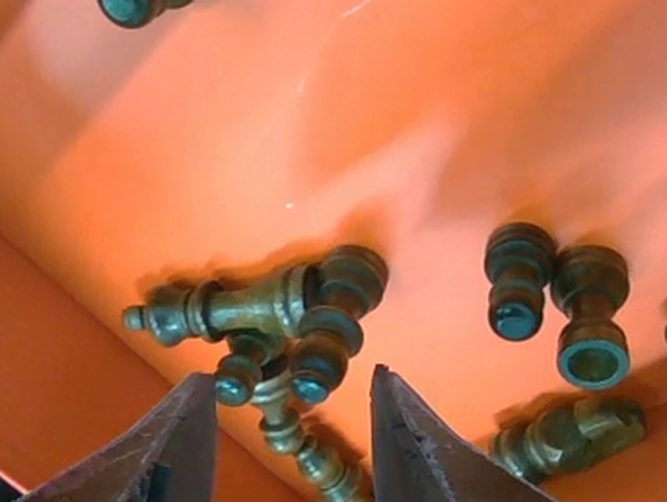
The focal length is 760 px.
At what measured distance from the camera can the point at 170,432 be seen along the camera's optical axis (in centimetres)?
10.6

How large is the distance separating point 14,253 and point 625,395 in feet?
0.548

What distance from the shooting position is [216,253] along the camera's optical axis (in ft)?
0.645

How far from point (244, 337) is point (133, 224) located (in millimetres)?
41

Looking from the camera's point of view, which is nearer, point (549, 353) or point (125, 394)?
point (549, 353)

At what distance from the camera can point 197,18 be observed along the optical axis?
0.162 metres

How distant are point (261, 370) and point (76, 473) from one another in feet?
0.355

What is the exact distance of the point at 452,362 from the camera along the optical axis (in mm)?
199

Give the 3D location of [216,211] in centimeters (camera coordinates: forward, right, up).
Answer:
(18.9, -2.9, 1.0)

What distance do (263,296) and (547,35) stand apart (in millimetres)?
88

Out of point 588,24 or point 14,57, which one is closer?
point 588,24

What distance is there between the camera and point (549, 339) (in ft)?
0.617

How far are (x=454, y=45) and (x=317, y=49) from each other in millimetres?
28

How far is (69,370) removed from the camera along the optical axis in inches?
8.07

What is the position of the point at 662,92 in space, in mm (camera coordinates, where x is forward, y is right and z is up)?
(150, 64, 31)

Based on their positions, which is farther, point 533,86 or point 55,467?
point 55,467

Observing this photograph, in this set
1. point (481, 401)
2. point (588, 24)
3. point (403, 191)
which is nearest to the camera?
point (588, 24)

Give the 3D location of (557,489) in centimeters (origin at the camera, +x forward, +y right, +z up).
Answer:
(19.5, 5.8, -6.2)

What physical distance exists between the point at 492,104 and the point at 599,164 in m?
0.026

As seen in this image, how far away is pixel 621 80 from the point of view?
0.150 meters

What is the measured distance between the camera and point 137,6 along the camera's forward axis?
13.7cm

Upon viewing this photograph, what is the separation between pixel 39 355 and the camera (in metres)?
0.201

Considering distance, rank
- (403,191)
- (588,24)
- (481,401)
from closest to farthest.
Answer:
1. (588,24)
2. (403,191)
3. (481,401)
